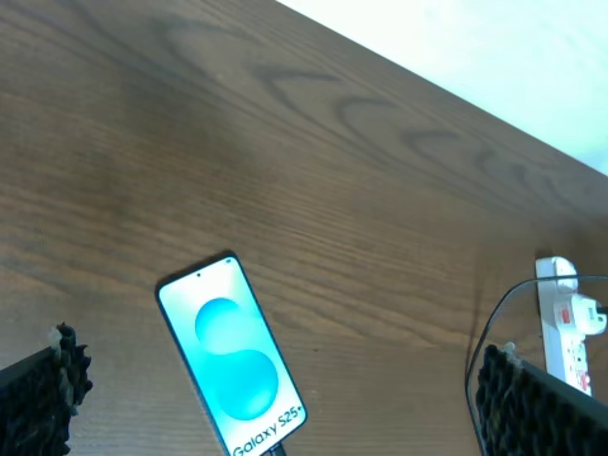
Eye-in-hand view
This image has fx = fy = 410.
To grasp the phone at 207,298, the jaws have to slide left.
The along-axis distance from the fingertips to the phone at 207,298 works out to 20.2 centimetres.
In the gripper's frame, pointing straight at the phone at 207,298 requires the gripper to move down.
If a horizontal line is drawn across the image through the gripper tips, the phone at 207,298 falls above it.
